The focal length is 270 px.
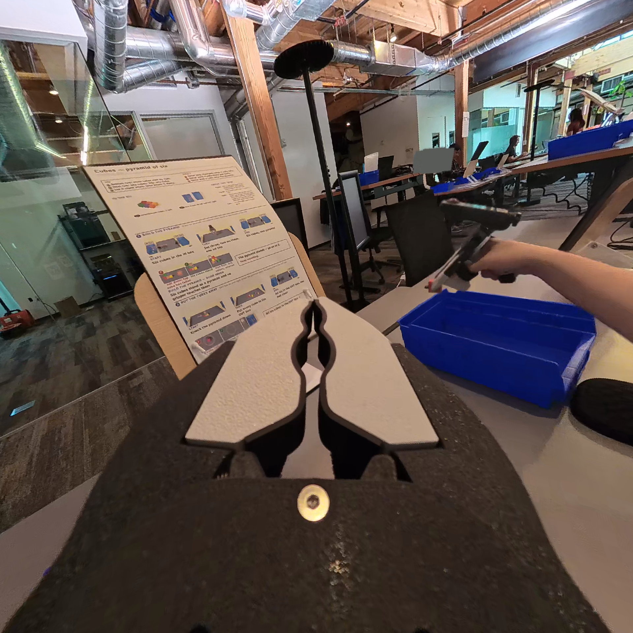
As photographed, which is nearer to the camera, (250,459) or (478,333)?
(250,459)

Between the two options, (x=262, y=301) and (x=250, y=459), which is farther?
(x=262, y=301)

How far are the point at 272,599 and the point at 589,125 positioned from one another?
21.798 feet

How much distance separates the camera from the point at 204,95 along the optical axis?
11.445 ft

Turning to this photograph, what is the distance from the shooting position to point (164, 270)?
437 millimetres

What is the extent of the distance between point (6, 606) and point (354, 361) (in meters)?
0.608

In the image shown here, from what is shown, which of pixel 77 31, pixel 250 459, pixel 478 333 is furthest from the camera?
pixel 77 31

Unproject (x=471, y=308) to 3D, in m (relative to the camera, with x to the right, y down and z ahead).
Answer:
(0.386, -0.020, 0.661)

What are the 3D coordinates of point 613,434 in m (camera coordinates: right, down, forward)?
(0.417, 0.165, 0.373)

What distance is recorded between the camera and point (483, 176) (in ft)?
14.308

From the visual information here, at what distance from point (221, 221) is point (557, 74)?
7781mm

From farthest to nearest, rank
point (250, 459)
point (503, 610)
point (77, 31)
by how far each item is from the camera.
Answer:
point (77, 31) → point (250, 459) → point (503, 610)

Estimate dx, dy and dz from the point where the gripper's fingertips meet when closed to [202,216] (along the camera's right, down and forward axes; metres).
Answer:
(-0.214, -0.181, 0.357)

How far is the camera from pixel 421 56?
15.098ft

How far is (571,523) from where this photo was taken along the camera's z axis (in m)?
0.303

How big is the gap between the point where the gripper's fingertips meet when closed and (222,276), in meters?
0.389

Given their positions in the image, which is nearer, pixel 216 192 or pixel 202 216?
pixel 202 216

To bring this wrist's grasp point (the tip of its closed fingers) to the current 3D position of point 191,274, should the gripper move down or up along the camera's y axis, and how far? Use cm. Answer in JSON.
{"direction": "up", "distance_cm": 6.4}

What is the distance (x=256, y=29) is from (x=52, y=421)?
14.015 ft

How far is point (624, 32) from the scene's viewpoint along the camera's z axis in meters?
4.264

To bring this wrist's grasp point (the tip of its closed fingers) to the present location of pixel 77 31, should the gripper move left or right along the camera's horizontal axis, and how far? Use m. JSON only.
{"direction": "left", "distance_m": 1.633}

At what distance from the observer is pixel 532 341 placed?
0.579 meters

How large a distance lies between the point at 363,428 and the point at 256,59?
11.836 feet

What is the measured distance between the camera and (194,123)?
355.8 centimetres

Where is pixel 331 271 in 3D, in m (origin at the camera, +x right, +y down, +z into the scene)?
(0.231, -0.698, 4.091)

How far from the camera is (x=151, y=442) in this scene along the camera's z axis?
0.205 feet

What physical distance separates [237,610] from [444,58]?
707.3 centimetres
